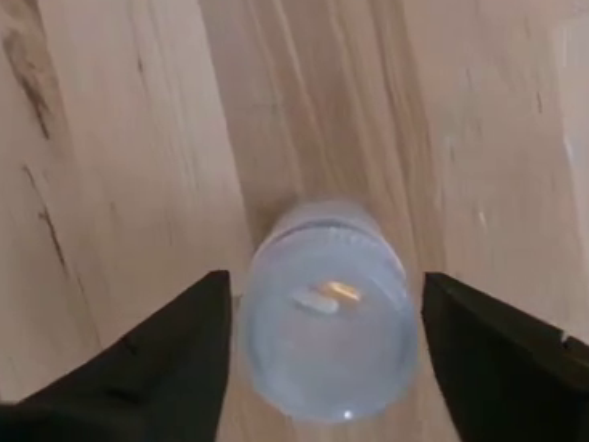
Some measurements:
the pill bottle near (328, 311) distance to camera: 92 mm
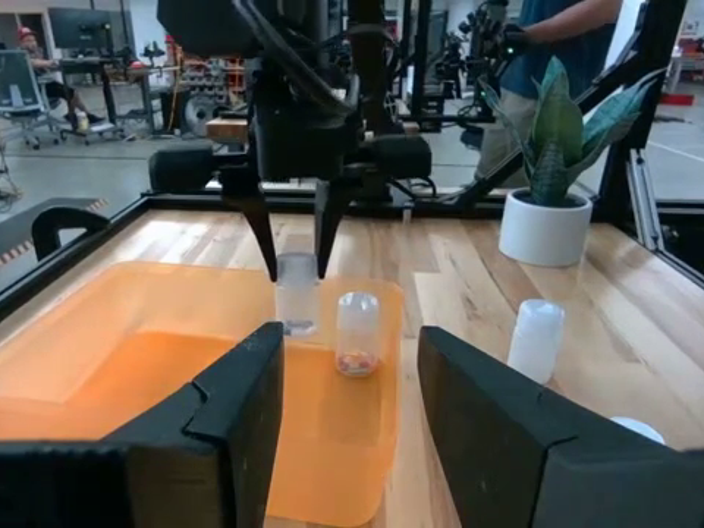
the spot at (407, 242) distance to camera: 654 mm
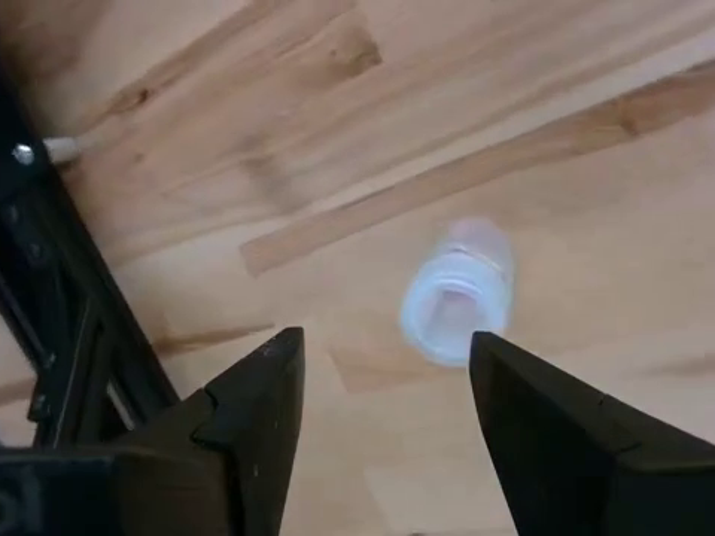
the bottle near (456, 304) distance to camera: 142 mm
